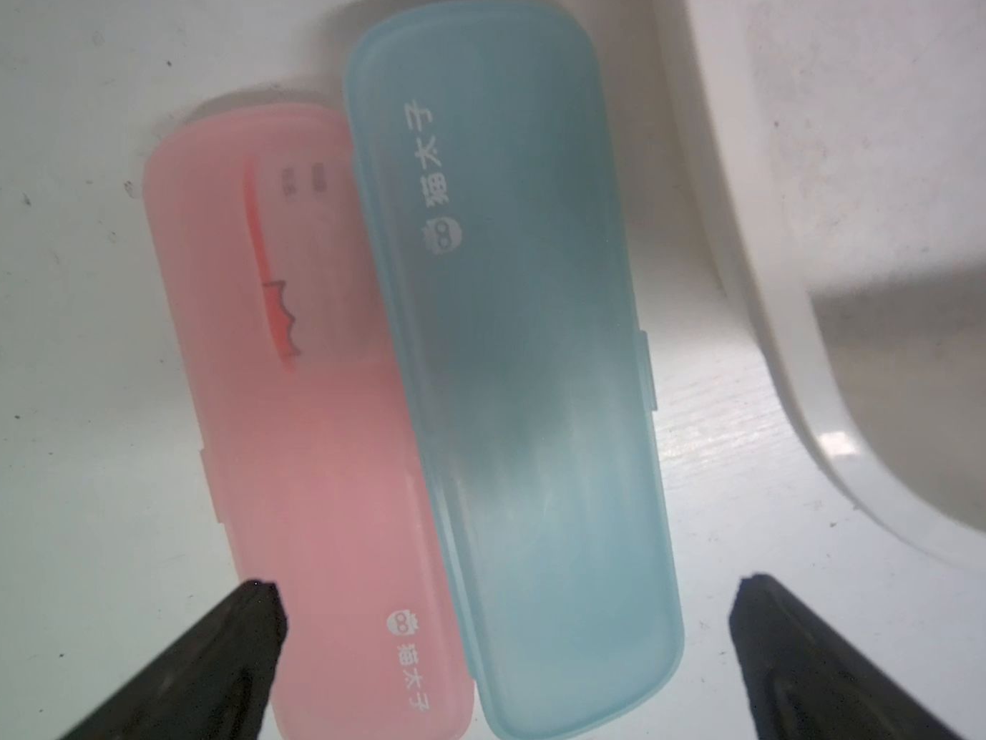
Drag the pink case near <252, 203> horizontally toward the nearest side edge of the frame. Which of its sides is at the back, right or left?

Right.

If the pink case near <252, 203> were pushed to the right in the image, would it end up nearer the photo's centre?

Yes.

